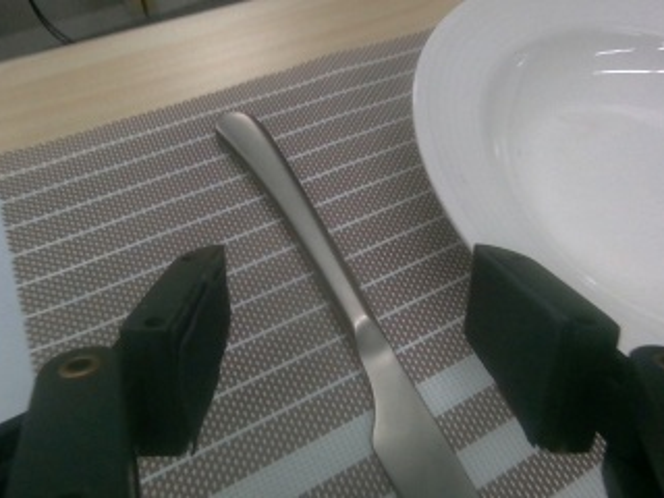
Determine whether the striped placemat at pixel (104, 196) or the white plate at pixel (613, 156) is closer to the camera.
striped placemat
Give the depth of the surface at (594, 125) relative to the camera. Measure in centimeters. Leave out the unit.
20.4
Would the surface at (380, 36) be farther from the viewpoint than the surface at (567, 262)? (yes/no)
Yes
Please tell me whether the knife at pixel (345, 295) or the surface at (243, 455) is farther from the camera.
knife at pixel (345, 295)
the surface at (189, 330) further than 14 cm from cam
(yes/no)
No
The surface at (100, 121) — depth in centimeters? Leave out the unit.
21.1
